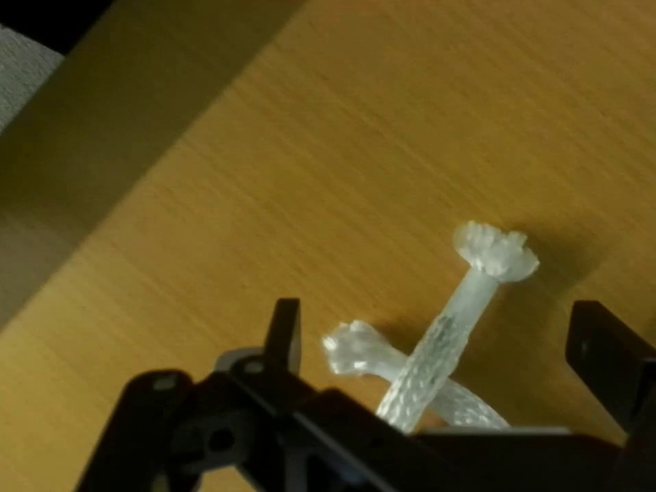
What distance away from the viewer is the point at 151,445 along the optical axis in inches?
3.53

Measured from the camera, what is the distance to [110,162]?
20.8 cm

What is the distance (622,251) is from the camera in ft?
0.576

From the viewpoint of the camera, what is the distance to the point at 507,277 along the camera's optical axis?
0.168 metres

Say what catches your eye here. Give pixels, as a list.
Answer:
- ropes (428, 370)

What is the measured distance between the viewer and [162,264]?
20.5 cm

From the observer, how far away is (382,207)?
189mm

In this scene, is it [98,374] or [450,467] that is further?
[98,374]

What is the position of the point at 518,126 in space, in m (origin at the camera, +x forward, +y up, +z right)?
(0.180, 0.043, 0.069)

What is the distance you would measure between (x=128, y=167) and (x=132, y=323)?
64 mm

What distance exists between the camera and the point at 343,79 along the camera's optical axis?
190 millimetres

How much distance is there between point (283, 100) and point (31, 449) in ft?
0.606

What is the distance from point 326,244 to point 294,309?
0.051m

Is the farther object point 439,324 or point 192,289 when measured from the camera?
point 192,289

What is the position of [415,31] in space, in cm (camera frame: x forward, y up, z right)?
(18.5, 8.0, 3.2)

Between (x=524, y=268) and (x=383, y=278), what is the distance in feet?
0.167

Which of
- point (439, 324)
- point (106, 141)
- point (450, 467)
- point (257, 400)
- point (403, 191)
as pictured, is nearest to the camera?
point (450, 467)

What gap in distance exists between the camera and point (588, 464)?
0.283 ft
